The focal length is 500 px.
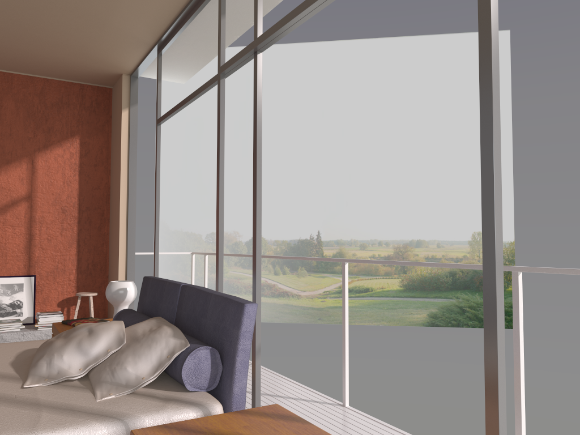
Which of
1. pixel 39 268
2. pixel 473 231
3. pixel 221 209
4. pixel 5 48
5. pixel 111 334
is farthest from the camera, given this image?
pixel 473 231

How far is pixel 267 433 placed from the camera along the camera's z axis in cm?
165

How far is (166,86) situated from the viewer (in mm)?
23880

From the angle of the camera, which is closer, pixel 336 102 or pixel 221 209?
pixel 221 209

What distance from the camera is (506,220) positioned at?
21134 mm

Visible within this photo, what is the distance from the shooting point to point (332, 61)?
22.7 m

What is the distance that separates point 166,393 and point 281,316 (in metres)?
20.7

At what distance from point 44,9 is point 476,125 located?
66.0 ft

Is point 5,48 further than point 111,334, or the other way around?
point 5,48

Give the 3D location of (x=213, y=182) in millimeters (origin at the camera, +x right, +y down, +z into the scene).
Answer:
(-3527, -1639, 23255)

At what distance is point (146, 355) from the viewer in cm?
218

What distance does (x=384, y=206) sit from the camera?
2197cm

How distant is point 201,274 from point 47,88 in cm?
1771

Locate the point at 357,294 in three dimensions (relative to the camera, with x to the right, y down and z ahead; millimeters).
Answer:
(2934, 3379, 21955)

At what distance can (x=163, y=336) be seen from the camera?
7.43 feet

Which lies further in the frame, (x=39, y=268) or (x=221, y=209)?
(x=39, y=268)

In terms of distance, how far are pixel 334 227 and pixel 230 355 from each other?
66.5 feet

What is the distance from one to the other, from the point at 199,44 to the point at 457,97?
1895 cm

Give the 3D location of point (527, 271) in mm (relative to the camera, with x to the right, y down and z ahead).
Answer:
(1080, 246, 2283)

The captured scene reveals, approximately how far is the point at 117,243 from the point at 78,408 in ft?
13.5

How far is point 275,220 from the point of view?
22.7 m

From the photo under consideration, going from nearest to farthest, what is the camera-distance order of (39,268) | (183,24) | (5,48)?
(183,24)
(5,48)
(39,268)

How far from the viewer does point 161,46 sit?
16.3 ft
